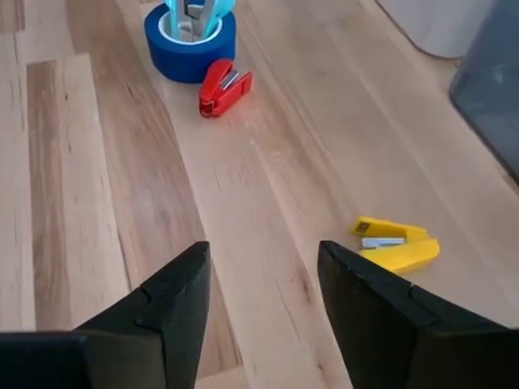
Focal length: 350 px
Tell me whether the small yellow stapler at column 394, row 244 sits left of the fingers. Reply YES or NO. NO.
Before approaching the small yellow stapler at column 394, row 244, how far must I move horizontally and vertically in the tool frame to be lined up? Right: 64 mm; down: 26 mm.
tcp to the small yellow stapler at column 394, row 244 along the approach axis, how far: 53 mm.
